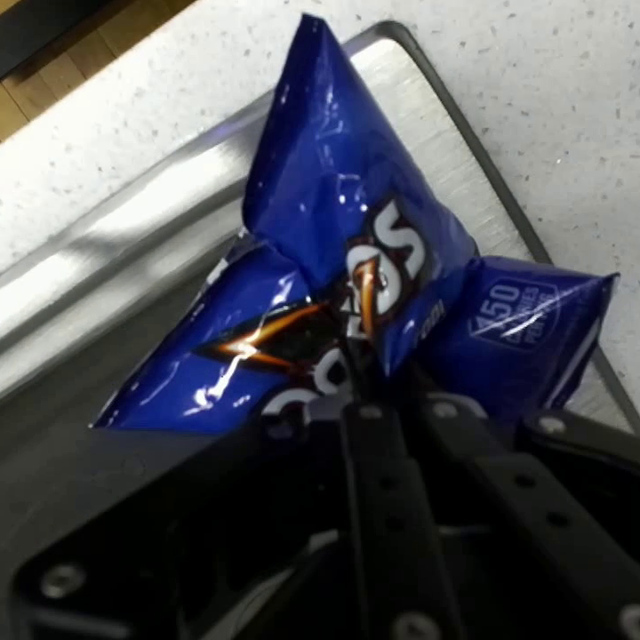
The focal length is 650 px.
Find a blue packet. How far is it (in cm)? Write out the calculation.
Pixel: (506, 352)
Edge pixels: (463, 290), (585, 366)
Apparent size = √((585 - 463)² + (366 - 290)²) = 144 px
True size ≈ 3.3 cm
Depth = focal length · true size / apparent size = 650 · 3.3 / 144 = 14.9 cm
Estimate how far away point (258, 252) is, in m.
0.156
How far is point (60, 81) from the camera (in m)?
1.055
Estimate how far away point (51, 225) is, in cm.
25.3
